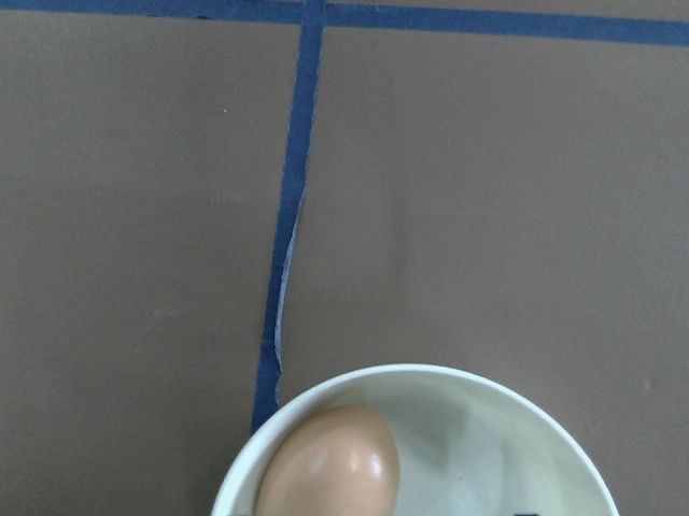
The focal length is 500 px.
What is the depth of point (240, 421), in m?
0.198
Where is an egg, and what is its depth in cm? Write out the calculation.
Location: (336, 467)
Edge pixels: (271, 461), (398, 461)
Apparent size = 398 - 271 = 127 px
Real size ≈ 4.4 cm
Depth = focal length * real size / apparent size = 500 * 4.4 / 127 = 17.3 cm
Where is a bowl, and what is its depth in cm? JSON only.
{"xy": [484, 454], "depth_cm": 17.7}
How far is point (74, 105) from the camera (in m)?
0.216
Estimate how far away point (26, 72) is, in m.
0.220
